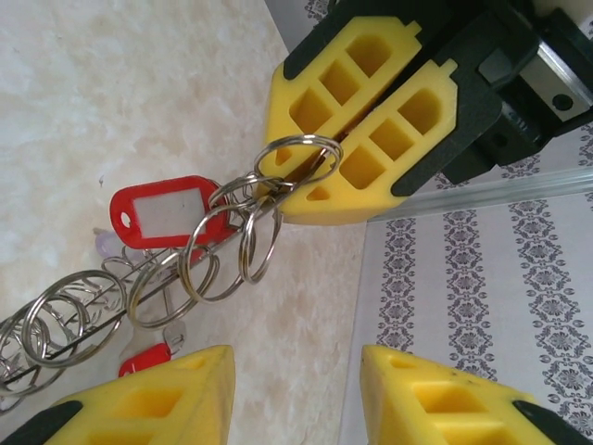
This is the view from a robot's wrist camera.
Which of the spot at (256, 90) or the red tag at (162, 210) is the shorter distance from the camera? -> the red tag at (162, 210)
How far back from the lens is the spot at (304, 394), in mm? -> 508 mm
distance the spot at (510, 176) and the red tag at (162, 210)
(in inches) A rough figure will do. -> 33 in
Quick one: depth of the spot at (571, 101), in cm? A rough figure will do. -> 11 cm
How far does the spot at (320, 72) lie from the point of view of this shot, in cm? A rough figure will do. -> 10 cm
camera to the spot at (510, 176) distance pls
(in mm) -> 780 mm
